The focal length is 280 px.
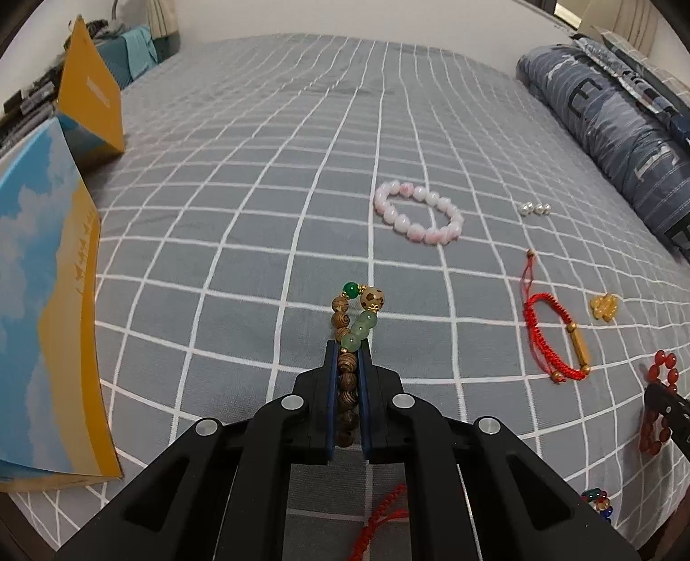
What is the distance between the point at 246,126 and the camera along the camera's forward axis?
0.306 meters

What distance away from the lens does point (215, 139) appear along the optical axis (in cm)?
28.0

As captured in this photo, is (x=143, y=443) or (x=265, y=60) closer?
(x=143, y=443)

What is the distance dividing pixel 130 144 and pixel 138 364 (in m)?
0.377

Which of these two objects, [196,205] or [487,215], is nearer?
[196,205]

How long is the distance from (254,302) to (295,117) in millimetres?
301

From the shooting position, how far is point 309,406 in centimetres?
7.5

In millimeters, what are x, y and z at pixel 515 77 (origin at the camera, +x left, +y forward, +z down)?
(-693, 731, -835)

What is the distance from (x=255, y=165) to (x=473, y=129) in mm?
385

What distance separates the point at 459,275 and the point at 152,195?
0.270 metres

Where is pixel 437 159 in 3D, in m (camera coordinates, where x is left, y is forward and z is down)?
(-0.106, 0.283, -0.139)

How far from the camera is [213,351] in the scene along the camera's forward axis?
13.3cm

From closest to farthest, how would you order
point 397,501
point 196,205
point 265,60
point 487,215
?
point 397,501 → point 196,205 → point 487,215 → point 265,60

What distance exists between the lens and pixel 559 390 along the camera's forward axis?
0.130 metres

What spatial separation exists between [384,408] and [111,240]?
24.1cm

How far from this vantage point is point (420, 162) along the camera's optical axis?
272 millimetres

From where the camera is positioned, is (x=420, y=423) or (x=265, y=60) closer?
(x=420, y=423)

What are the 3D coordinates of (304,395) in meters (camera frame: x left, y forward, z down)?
(0.013, 0.081, 0.036)

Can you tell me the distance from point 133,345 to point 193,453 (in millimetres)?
120

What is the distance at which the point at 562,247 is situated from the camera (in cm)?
21.3

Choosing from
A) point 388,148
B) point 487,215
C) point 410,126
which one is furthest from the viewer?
point 410,126

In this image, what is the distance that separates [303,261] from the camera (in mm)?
172

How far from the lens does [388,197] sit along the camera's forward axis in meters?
0.222
